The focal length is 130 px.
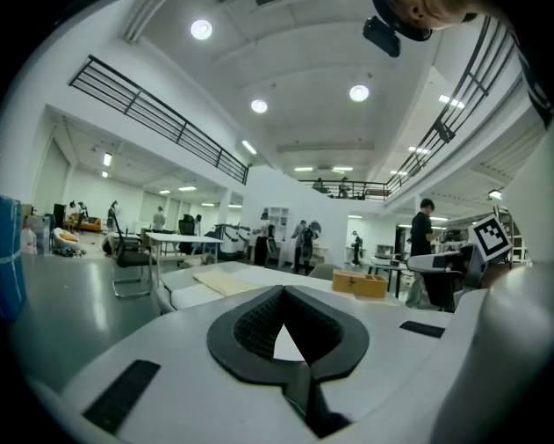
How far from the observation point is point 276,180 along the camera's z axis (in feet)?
16.085

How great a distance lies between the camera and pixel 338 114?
436.7cm

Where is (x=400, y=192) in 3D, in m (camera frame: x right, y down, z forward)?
(3.857, -0.901, 3.166)

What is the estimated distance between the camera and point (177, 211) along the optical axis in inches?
268.71

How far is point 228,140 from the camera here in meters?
4.594

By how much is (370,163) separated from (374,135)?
90.17 inches

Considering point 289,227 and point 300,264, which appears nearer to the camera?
point 300,264

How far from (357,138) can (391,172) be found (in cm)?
283.0

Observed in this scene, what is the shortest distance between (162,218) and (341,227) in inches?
240.69

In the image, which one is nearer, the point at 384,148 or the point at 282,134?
the point at 384,148

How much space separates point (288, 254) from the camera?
4.340 metres

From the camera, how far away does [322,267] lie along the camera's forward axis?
1115 mm

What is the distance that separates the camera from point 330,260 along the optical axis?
3896mm

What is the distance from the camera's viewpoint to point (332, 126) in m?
5.089

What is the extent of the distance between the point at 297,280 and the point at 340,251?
140.64 inches

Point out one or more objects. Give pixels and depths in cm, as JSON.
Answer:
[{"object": "pants", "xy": [225, 280], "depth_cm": 64.7}]

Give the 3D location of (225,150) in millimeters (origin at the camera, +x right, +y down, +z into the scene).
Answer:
(-1876, -2554, 4277)

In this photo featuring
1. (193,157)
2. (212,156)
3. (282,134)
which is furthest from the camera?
(282,134)
